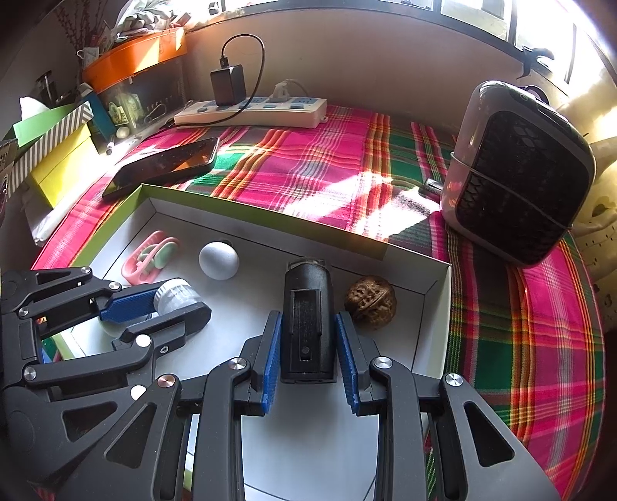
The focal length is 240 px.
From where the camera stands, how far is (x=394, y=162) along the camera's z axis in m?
0.237

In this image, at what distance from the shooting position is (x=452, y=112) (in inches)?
11.62

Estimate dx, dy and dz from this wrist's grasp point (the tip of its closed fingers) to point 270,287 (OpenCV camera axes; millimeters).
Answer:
(-23, -19, 15)

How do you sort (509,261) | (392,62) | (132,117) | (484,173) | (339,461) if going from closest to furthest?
1. (339,461)
2. (484,173)
3. (509,261)
4. (392,62)
5. (132,117)

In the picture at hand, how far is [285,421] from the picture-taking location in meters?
0.099

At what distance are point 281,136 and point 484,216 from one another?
24.3 centimetres

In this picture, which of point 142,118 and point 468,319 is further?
point 142,118

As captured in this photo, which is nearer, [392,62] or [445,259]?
[445,259]

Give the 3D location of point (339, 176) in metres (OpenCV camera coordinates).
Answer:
(0.031, -0.078, 0.215)

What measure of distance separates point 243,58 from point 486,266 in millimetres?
537

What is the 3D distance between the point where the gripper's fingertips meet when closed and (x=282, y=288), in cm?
2.8

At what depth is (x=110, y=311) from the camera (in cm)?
9.2

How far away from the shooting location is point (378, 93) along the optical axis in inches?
13.09

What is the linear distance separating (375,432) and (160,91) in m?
0.639

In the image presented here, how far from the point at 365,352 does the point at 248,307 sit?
0.077 m

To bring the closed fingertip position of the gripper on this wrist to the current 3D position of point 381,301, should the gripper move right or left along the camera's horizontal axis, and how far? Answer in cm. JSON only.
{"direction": "right", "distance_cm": 3.7}

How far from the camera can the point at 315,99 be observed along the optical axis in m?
0.300

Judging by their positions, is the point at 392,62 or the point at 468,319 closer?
the point at 468,319

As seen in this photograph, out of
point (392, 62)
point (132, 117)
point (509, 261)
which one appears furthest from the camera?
point (132, 117)

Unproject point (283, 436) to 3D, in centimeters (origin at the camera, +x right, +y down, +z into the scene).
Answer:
(-1.2, 9.0, 9.4)

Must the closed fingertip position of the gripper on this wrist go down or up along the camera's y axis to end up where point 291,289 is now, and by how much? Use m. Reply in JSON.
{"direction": "up", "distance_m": 0.021}

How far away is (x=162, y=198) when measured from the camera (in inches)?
6.59

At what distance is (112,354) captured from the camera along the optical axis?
0.223ft

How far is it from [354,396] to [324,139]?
27.5cm

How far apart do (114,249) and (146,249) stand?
46mm

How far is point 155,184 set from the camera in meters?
0.218

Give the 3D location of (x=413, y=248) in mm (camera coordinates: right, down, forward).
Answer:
(79, -8, 164)
